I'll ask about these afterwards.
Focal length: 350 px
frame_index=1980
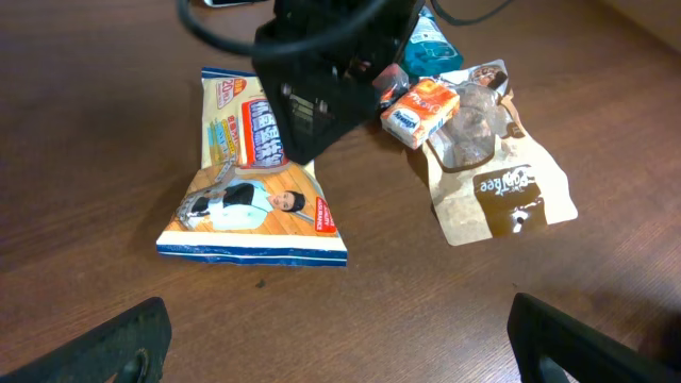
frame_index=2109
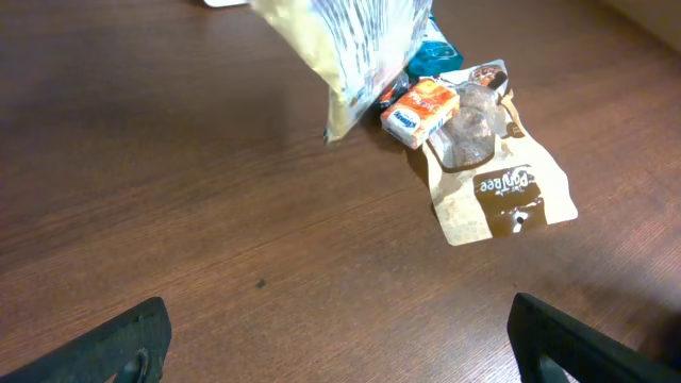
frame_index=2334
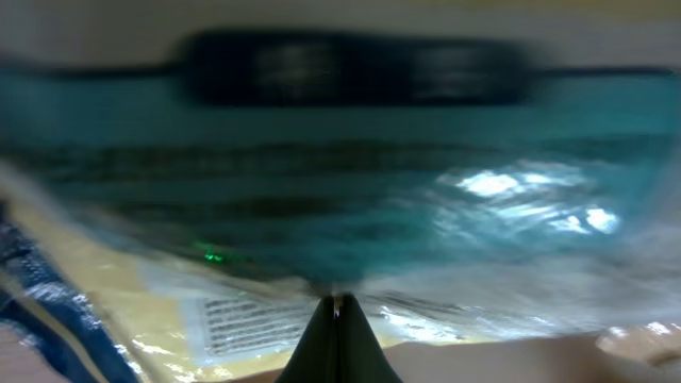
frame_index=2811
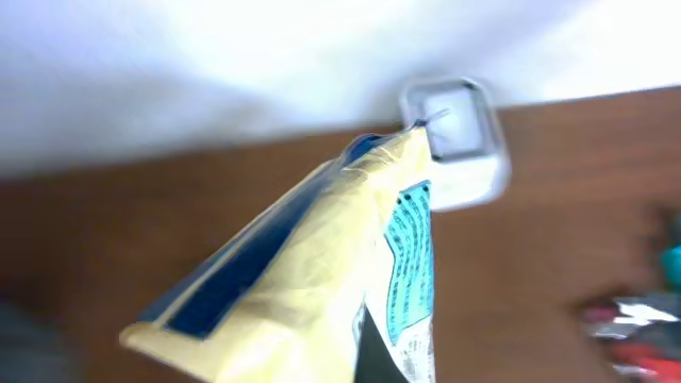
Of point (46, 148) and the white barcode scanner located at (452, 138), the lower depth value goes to the white barcode scanner located at (452, 138).
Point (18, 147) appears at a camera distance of 44.2 cm.
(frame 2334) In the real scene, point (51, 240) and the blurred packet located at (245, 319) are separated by 5.6 cm, point to point.
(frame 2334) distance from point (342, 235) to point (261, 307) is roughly 3.5 cm
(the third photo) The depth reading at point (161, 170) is 8.2 cm.
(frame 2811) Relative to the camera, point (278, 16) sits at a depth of 33.3 cm.
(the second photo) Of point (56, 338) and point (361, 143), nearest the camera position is point (56, 338).
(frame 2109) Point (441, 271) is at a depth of 31.9 cm.
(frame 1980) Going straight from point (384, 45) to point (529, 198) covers 27.1 cm.
